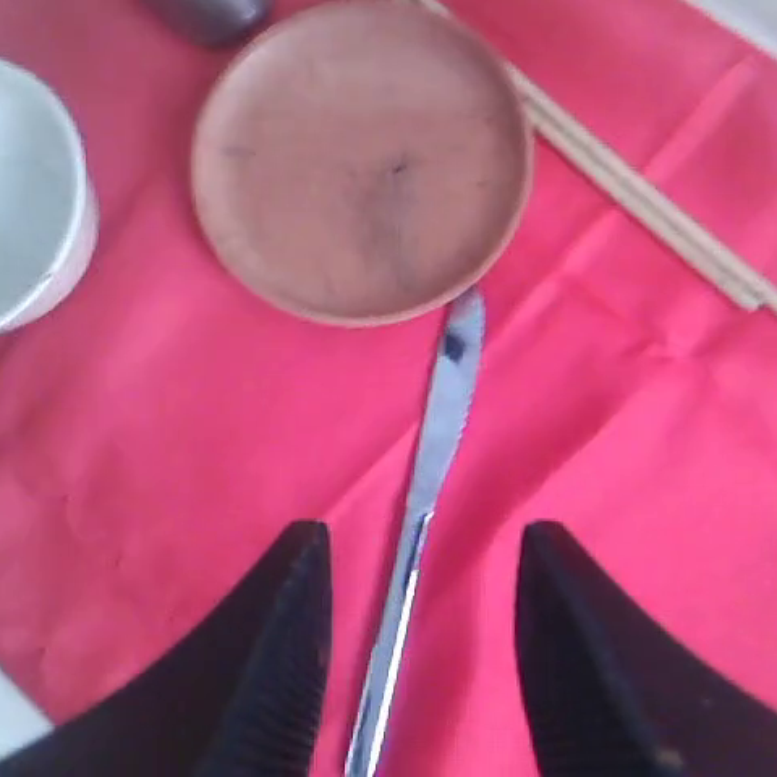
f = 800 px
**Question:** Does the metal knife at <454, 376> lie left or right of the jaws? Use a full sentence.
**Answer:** Aligning the TCP with the metal knife at <454, 376> requires a shift to the right.

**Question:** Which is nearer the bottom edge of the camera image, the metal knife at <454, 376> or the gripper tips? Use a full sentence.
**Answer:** The gripper tips are closer to the bottom edge than the metal knife at <454, 376>.

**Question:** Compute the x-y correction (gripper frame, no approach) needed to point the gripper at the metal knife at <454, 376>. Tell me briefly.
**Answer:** Move 1.5 cm right and 4.9 cm down.

